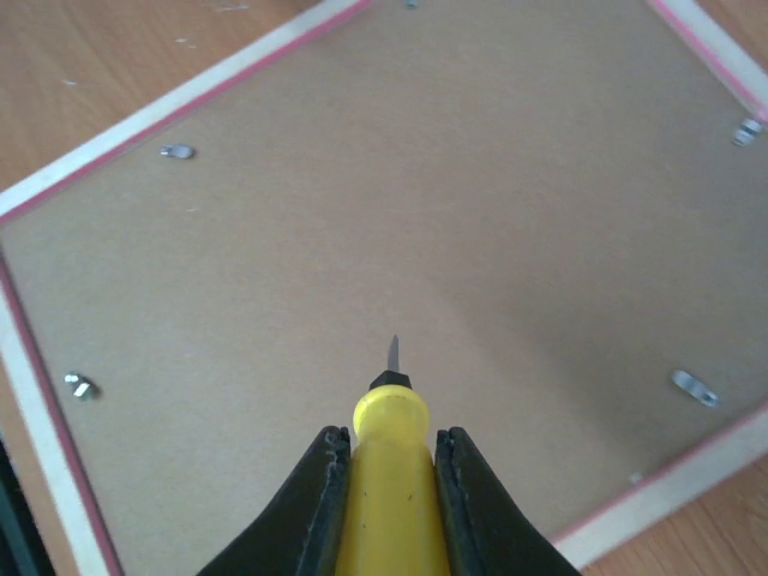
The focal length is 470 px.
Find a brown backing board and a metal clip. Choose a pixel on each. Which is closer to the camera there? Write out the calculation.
Brown backing board: at (508, 186), depth ≈ 26.0 cm
Metal clip: at (691, 384), depth ≈ 22.9 cm
Compare the depths: 22.9 < 26.0
Closer: metal clip
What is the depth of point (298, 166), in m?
0.276
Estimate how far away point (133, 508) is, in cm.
24.9
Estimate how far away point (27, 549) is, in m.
0.253
